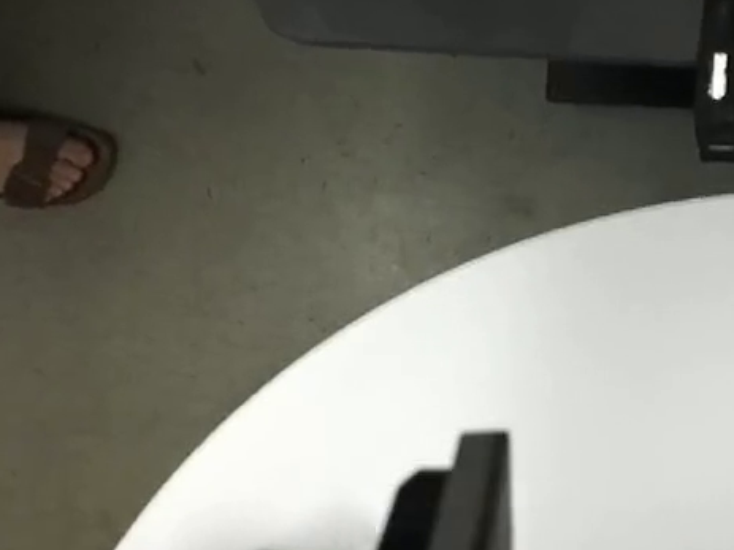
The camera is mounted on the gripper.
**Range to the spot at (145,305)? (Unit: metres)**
1.47 m

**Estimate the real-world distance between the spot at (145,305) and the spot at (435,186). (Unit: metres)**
0.38 m

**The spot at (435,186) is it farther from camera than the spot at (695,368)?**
Yep

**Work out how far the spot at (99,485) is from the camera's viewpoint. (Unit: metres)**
1.49 m

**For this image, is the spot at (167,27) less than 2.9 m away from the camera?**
Yep

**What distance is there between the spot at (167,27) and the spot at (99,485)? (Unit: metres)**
0.55 m

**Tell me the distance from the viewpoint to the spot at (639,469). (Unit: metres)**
0.57 m

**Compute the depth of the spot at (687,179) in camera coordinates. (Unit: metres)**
1.25 m

